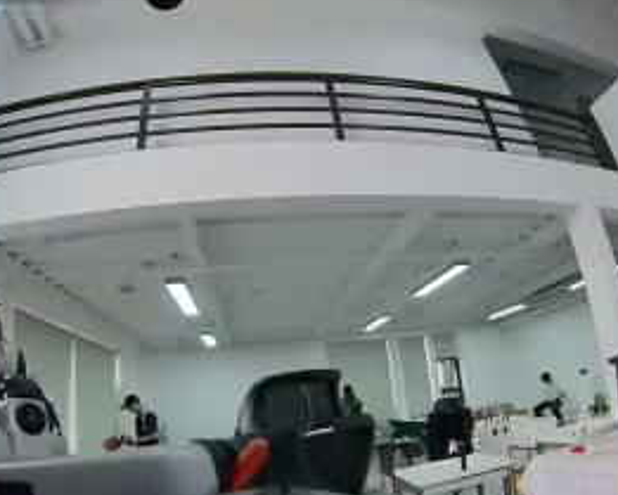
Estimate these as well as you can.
Distance (the surface at (x=200, y=209), the surface at (x=195, y=31)):
2.01 m.
the surface at (x=200, y=209) depth (from camera):
2.37 m.
extra camera distance the surface at (x=396, y=233) compared to the surface at (x=185, y=209):
0.98 m.
the surface at (x=195, y=31) z distance from camera:
3.17 m.
measured depth of the surface at (x=181, y=238):
3.01 m.
